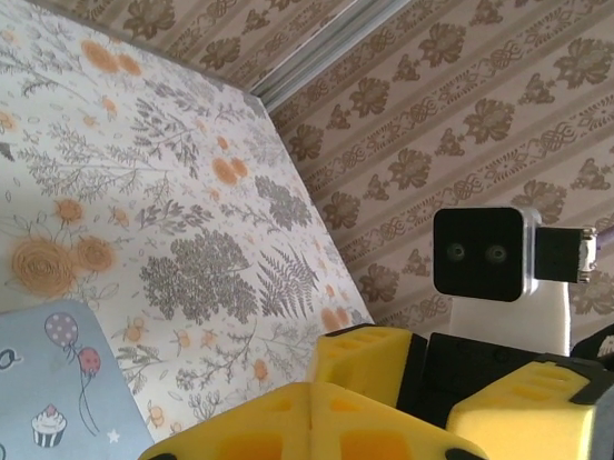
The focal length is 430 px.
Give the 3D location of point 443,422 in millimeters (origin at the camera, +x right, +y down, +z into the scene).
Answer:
(57, 81, 179)

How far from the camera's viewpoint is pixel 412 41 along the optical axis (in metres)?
0.70

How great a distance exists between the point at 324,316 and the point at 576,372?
44.1 centimetres

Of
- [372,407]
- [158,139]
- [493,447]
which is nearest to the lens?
[372,407]

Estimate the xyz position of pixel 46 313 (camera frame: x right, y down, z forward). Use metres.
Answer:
(-0.122, 0.039, 0.198)

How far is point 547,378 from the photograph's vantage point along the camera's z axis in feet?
0.43

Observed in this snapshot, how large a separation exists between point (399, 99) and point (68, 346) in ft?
2.08

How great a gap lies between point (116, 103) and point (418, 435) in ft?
1.50

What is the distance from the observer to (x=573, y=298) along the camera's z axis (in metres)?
0.60

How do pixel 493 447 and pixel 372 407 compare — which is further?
pixel 493 447

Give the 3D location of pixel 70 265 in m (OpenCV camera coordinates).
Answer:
(-0.170, 0.025, 0.307)

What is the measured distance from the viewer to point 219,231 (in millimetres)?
474

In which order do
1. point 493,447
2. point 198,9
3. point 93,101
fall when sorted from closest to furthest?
point 493,447 → point 93,101 → point 198,9

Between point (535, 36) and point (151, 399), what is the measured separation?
2.191 ft

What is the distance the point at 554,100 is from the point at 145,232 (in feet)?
1.87

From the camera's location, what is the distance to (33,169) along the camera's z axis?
0.32 meters

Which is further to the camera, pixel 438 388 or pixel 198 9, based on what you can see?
pixel 198 9

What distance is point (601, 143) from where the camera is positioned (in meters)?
0.59

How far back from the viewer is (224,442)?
69mm

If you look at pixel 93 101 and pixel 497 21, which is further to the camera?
pixel 497 21

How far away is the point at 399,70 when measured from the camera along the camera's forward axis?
70.9cm

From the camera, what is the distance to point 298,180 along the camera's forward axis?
724mm

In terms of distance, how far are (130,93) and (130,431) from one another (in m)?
0.38
